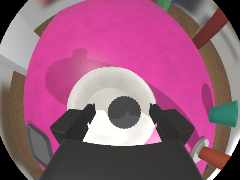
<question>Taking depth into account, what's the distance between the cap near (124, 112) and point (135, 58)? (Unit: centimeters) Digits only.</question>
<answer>12.1</answer>
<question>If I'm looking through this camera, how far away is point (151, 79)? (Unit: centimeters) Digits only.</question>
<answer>16.1</answer>
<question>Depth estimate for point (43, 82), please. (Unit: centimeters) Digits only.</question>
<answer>16.3</answer>
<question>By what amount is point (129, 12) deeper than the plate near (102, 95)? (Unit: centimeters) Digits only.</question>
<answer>7.2</answer>
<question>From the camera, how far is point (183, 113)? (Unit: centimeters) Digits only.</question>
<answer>14.5</answer>
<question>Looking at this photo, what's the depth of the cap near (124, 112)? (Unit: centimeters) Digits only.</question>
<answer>12.5</answer>
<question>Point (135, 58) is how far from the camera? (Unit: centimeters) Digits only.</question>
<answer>17.2</answer>
